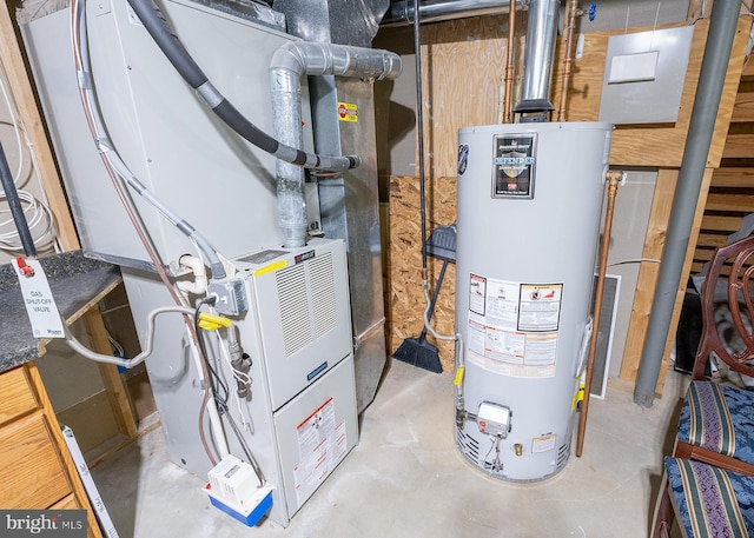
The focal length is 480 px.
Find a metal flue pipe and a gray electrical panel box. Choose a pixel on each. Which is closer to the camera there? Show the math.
Metal flue pipe: at (290, 112), depth: about 166.1 cm
Gray electrical panel box: at (645, 75), depth: about 205.5 cm
Depths: 166.1 < 205.5
Answer: metal flue pipe
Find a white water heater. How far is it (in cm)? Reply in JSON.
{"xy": [527, 289], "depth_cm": 176.8}
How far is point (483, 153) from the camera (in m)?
1.724
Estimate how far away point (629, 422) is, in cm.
236.1
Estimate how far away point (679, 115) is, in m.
2.101
